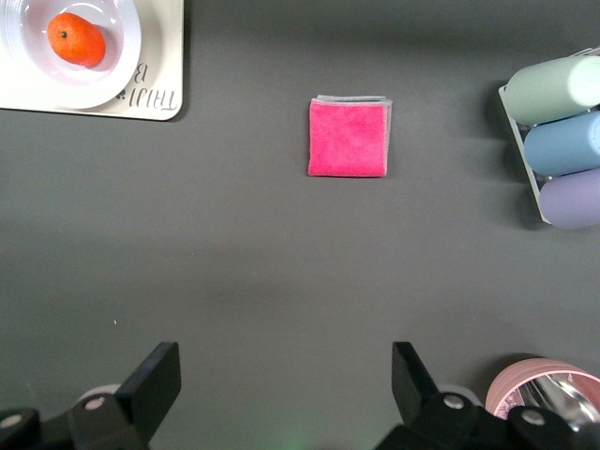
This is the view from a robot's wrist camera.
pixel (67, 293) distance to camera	662 mm
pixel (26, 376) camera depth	703 mm
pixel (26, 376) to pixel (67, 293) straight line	204 mm
